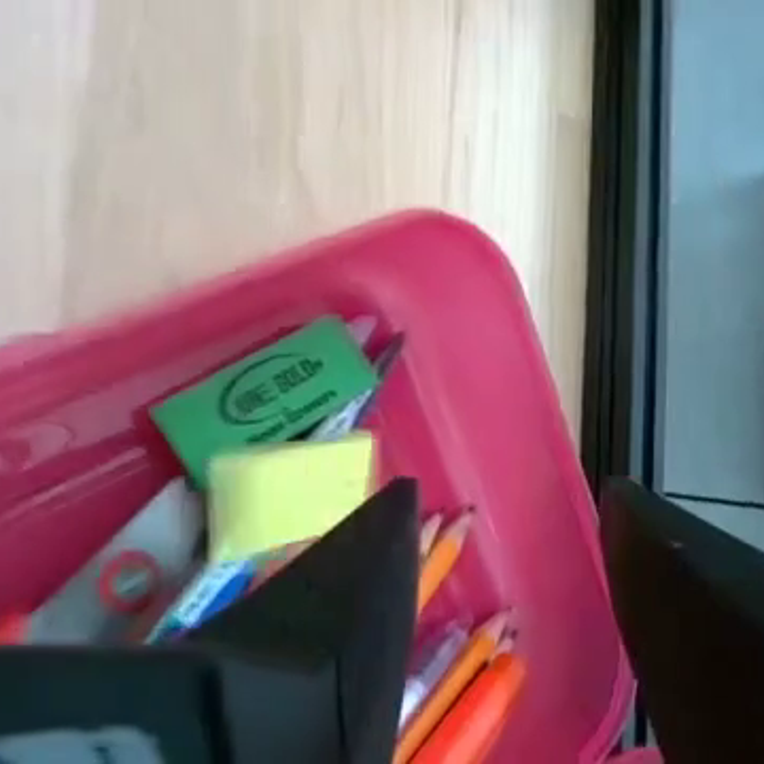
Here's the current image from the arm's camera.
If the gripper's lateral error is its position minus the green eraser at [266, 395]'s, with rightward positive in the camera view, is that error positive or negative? positive
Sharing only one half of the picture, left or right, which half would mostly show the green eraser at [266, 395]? left
